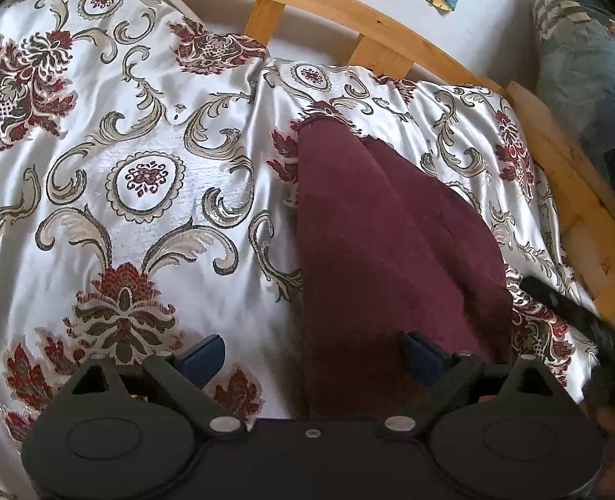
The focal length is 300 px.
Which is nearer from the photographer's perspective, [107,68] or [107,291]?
[107,291]

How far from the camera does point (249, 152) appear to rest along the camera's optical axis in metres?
0.267

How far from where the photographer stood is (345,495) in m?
0.038

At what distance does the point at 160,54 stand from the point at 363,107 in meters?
0.293

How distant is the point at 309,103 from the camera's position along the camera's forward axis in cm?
34.1

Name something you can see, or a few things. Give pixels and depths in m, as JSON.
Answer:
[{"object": "white satin bedspread", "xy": [158, 159], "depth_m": 0.231}, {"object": "small maroon garment", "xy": [389, 239], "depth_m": 0.209}]

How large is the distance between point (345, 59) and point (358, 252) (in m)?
0.447

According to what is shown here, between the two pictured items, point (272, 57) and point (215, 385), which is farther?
point (272, 57)

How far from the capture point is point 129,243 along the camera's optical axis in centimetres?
18.4

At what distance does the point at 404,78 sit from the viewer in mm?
504

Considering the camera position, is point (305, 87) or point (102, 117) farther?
point (305, 87)

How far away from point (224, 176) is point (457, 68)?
1.758ft

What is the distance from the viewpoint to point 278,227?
0.250 metres

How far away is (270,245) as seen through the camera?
23.8 centimetres

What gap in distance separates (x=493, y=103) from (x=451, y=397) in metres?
0.550

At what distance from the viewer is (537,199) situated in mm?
436

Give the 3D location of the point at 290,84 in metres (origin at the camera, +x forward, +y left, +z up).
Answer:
(0.361, 0.024, 0.225)

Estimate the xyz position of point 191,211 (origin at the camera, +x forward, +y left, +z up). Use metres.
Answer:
(0.219, 0.090, 0.031)
